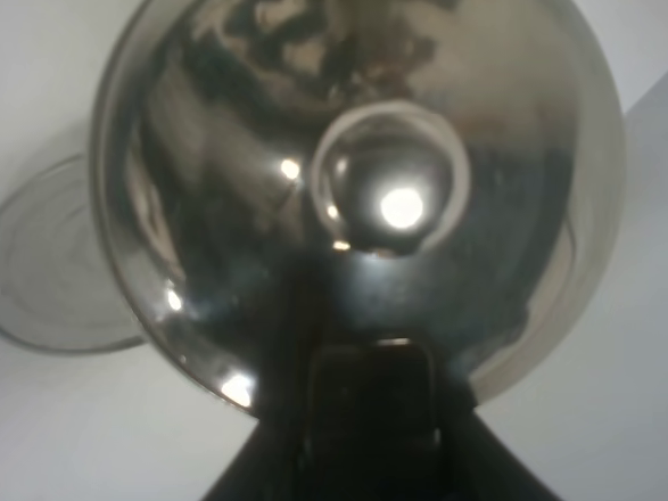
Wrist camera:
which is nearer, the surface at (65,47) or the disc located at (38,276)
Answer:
The surface at (65,47) is closer to the camera.
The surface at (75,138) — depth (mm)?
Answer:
The camera is 206 millimetres from the surface at (75,138).
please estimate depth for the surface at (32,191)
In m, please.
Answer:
The camera is 0.210 metres from the surface at (32,191).
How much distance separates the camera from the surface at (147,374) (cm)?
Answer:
It's about 30.6 centimetres away.
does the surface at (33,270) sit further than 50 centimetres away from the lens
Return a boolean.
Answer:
False
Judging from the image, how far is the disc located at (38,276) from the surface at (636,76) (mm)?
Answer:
Approximately 269 millimetres.
